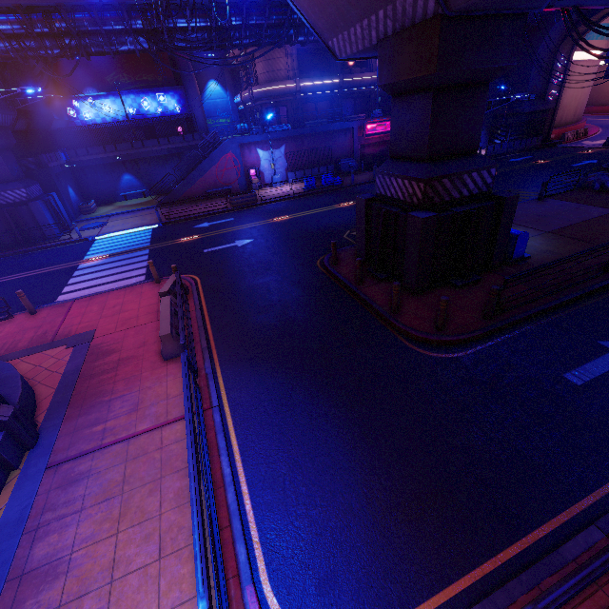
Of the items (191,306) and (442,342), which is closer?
(442,342)

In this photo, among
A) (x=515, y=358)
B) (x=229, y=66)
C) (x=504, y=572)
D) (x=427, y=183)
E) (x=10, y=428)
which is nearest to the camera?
(x=504, y=572)

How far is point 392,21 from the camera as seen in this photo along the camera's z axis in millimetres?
8547

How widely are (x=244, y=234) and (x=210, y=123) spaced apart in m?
33.1

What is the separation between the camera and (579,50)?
32.1m

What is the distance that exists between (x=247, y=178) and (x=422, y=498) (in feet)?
99.2

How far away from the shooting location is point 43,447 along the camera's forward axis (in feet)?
22.5

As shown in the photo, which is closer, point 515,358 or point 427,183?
point 515,358

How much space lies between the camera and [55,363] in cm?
947

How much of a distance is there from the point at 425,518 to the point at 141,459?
18.4 feet

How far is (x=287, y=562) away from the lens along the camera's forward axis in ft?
15.7

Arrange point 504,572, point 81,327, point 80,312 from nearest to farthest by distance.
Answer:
1. point 504,572
2. point 81,327
3. point 80,312

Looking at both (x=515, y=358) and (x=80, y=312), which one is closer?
(x=515, y=358)

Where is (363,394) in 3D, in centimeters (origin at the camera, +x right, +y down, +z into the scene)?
(145, 219, 742)

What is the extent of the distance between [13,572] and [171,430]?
2.98 m

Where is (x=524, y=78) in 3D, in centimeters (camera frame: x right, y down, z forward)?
(2273, -2332, 3142)

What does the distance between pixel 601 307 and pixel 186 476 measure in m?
12.2

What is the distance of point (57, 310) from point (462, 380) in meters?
15.0

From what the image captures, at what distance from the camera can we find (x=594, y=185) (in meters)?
18.5

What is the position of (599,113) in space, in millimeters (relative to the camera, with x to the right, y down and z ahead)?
(55946, -36243, 57844)

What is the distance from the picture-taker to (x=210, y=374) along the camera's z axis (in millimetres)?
8320

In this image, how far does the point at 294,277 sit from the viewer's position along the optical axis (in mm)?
13227

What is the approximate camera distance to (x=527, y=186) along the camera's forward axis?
21.5 m
